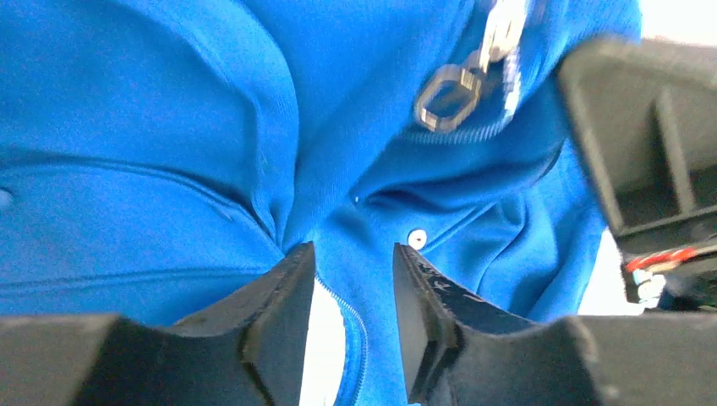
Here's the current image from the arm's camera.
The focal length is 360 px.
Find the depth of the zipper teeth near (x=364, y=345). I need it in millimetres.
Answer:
That's 289 mm.
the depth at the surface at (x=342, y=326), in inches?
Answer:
Roughly 11.2 in from the viewpoint.
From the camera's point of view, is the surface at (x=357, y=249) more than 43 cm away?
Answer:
Nope.
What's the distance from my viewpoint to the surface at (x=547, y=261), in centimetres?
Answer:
Estimated at 39.2 cm.
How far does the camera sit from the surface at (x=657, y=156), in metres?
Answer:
About 0.122 m.
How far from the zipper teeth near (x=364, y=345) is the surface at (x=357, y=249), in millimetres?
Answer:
It's about 76 mm.
